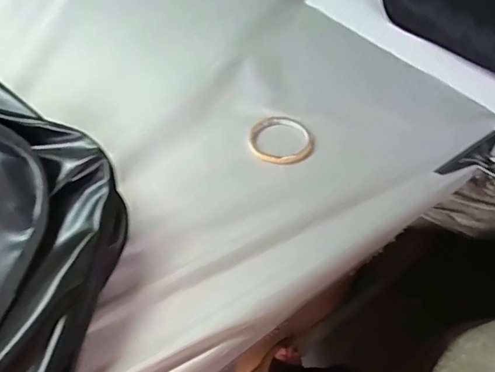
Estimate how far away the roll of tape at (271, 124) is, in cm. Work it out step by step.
Endpoints: (247, 140), (314, 140)
Physical size ≈ 9.1 cm
Size in the image = 314 - 247 = 67 px
Focal length ≈ 450 px
Depth = focal length * physical size / size in the image = 450 * 9.1 / 67 = 61.1 cm
